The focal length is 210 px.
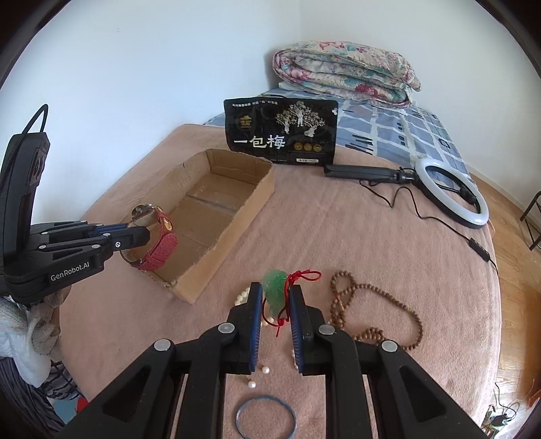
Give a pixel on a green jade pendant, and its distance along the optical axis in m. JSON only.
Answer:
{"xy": [275, 290], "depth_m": 0.117}

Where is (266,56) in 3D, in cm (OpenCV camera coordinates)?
(-3.1, -94.0, 79.9)

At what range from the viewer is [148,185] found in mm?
428

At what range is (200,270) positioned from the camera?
0.24 metres

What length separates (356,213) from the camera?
344mm

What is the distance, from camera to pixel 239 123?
1.288 ft

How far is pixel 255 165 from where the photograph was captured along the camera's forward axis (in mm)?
361

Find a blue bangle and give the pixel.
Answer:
(265,419)

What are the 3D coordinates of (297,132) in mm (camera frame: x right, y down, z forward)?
(50, -209, 386)

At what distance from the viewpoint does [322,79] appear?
79.9 cm

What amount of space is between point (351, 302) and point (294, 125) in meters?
0.34

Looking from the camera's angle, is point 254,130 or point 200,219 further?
point 254,130

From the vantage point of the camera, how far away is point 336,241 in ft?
1.02

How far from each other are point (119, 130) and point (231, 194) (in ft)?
1.35

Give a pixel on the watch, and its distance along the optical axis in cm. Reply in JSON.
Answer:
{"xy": [159, 242], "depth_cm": 14.7}

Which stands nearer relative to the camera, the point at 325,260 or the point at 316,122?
the point at 325,260

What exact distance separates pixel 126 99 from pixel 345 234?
64.5cm

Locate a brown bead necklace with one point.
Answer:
(381, 310)

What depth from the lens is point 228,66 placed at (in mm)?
642

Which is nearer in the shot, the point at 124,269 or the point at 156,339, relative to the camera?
the point at 156,339

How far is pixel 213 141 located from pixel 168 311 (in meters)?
0.46
